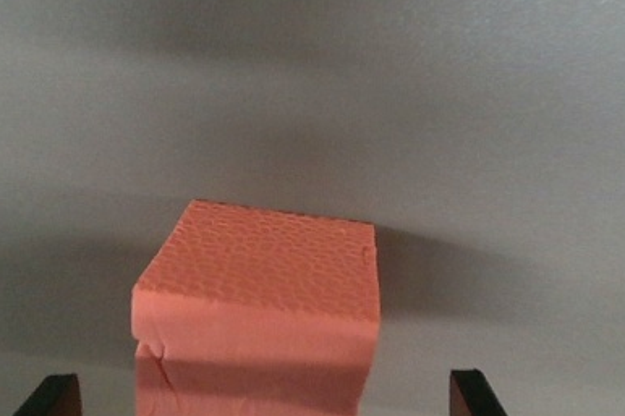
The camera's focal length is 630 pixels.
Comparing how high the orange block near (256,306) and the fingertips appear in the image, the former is higher.
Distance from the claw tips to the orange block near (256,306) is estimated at 3.3 cm.
